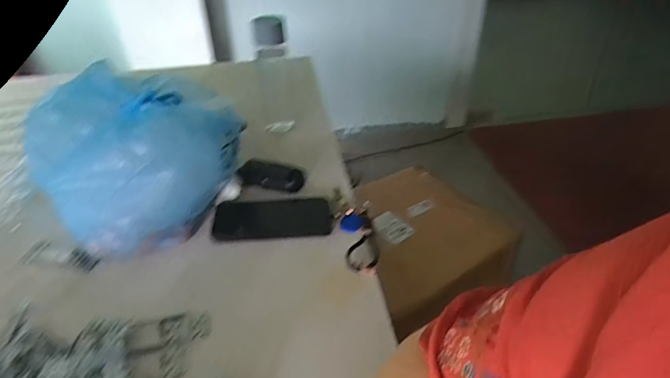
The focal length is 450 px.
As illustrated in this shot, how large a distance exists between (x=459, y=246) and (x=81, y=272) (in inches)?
36.78

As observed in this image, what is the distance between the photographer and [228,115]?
67.6cm

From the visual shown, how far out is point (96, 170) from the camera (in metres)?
0.550

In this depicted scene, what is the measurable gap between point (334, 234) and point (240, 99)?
0.348 metres

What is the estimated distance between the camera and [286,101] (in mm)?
821

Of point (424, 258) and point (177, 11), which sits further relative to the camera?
point (177, 11)

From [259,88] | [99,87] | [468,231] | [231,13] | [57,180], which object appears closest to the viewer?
[57,180]

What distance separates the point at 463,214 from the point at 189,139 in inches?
31.13

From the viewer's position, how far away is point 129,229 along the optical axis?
1.841 ft

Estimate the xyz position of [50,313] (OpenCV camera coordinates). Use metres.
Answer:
(-0.351, 0.154, 0.554)

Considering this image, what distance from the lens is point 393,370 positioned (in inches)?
13.31

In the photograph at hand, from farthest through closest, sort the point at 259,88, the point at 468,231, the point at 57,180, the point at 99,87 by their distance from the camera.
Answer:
1. the point at 468,231
2. the point at 259,88
3. the point at 99,87
4. the point at 57,180

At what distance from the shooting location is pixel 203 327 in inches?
19.66

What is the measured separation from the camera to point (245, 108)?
824 mm

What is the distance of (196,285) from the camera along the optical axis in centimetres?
54.8

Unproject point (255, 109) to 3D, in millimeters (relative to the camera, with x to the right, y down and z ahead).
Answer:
(-146, -145, 820)

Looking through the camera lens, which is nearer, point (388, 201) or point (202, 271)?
point (202, 271)

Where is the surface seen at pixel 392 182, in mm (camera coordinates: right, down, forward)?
(155, -16, 1204)

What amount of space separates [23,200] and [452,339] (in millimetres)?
602

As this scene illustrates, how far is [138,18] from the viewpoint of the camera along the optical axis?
5.128ft

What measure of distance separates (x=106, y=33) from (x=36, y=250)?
1.259 m

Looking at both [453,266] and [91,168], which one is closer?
[91,168]

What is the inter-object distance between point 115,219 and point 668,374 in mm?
552
